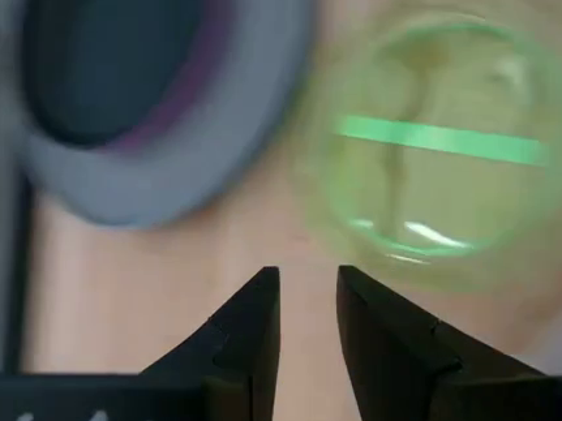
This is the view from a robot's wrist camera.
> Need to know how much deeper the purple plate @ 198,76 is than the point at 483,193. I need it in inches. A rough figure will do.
The gap is 3 in.
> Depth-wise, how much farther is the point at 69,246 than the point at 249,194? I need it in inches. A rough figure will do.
Close to 3 in.
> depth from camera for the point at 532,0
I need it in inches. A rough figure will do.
8 in, roughly.
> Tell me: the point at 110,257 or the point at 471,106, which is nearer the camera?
Closer: the point at 471,106
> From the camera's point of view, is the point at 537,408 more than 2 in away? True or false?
False
